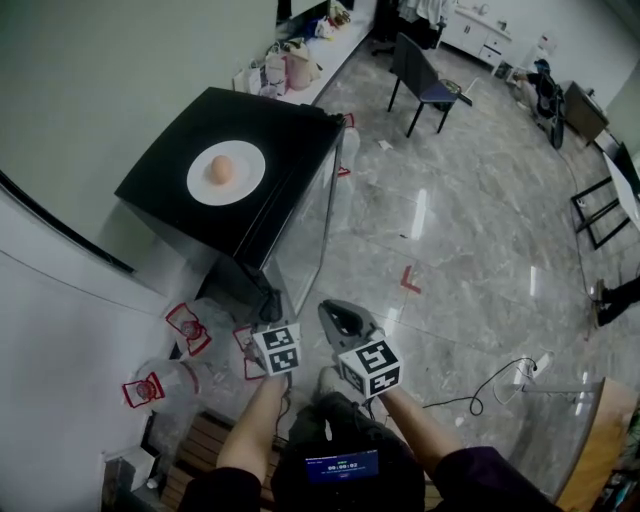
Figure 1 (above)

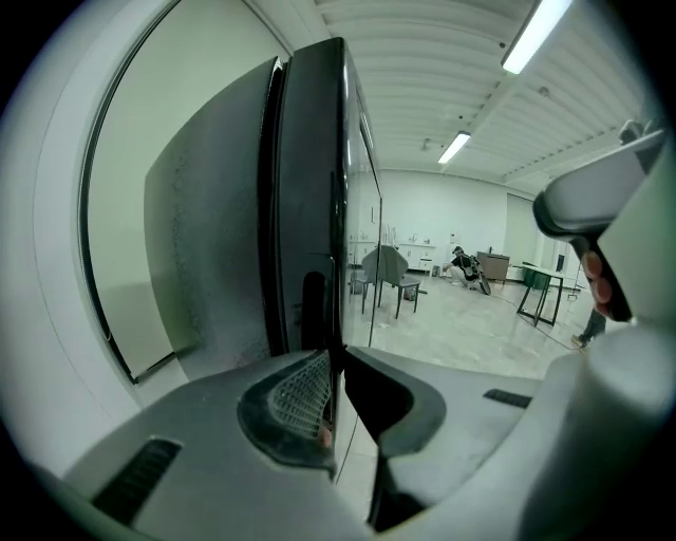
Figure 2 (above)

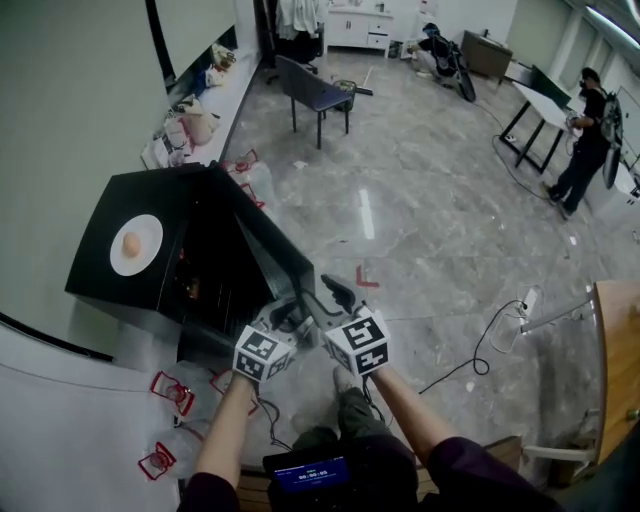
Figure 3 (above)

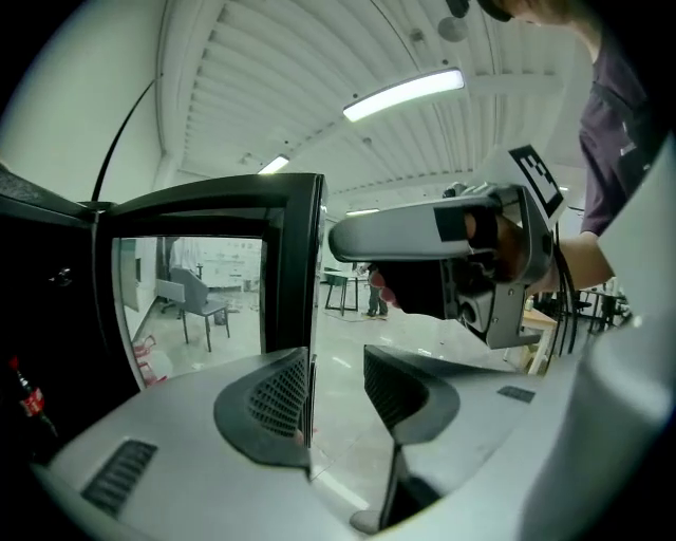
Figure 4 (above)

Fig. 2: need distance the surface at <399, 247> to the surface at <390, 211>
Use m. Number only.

0.95

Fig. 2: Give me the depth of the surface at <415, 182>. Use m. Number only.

3.49

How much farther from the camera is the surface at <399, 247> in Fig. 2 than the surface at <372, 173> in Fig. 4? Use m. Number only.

0.81

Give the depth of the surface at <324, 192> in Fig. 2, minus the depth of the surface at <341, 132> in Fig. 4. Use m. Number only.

-1.66

